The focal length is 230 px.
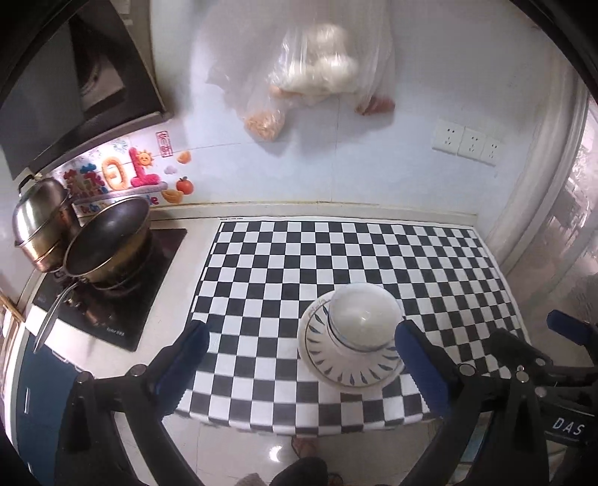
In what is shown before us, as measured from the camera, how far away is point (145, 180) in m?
0.556

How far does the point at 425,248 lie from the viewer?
0.544 m

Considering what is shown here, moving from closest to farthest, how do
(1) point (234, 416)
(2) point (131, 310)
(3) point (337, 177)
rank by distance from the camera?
(1) point (234, 416) < (2) point (131, 310) < (3) point (337, 177)

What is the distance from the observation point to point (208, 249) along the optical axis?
1.711 feet

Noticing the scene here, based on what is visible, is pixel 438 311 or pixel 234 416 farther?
pixel 438 311

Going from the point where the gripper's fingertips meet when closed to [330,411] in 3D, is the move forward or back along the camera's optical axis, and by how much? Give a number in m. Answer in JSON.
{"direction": "forward", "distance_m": 0.160}

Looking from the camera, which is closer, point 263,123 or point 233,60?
point 233,60

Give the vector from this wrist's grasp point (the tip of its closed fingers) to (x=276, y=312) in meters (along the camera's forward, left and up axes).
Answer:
(0.287, 0.044, -0.078)

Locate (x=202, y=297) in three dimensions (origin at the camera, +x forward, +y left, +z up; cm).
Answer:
(43.0, 19.8, -9.3)

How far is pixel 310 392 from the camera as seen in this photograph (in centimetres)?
31.3

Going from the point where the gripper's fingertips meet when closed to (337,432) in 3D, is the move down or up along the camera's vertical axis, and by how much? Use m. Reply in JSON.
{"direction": "down", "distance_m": 0.241}

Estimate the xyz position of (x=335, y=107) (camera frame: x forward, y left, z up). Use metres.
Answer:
(0.425, -0.077, 0.313)

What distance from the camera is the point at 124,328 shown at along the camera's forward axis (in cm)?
36.3

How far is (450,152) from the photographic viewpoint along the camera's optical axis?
0.471 m

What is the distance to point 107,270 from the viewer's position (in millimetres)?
378

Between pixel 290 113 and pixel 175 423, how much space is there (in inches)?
25.28

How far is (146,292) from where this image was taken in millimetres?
431

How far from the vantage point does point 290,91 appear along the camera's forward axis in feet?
1.071

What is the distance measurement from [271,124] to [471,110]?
1.641 ft

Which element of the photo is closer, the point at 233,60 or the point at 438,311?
the point at 233,60

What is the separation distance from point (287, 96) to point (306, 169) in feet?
0.667

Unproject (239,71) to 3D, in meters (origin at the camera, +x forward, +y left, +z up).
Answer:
(0.326, 0.115, 0.341)

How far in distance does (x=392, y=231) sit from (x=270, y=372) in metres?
0.461

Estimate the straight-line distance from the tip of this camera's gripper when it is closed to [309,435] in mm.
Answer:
274

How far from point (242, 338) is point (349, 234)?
1.162ft

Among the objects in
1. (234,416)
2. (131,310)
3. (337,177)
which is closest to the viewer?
(234,416)

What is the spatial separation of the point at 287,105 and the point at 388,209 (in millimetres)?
385
